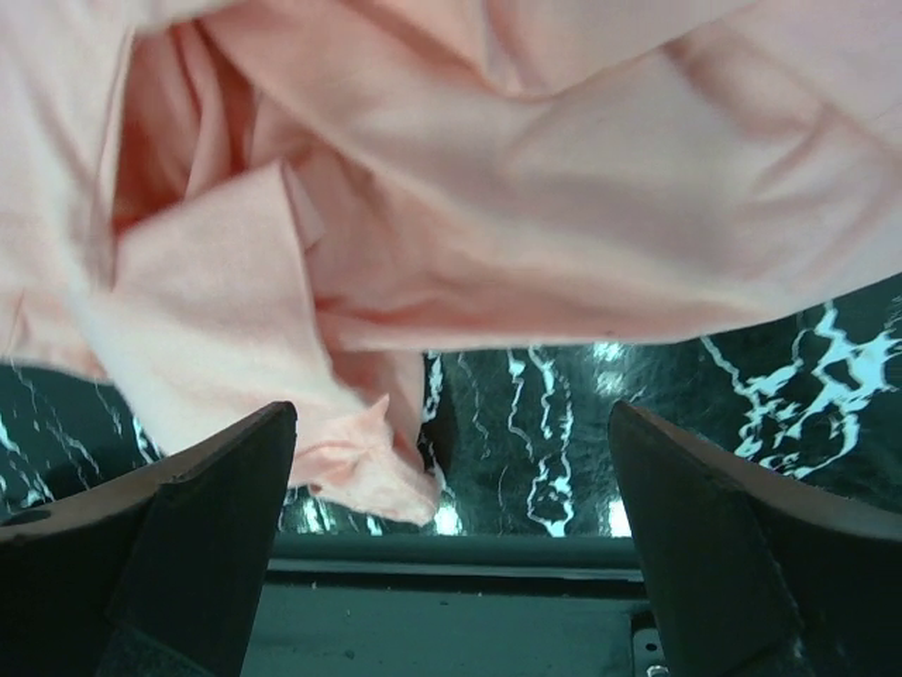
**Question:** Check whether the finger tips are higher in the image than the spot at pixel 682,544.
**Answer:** Yes

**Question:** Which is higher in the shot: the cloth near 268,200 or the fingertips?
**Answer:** The cloth near 268,200

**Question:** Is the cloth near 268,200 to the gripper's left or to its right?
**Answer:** Left

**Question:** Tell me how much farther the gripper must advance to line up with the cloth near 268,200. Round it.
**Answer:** Approximately 8 cm

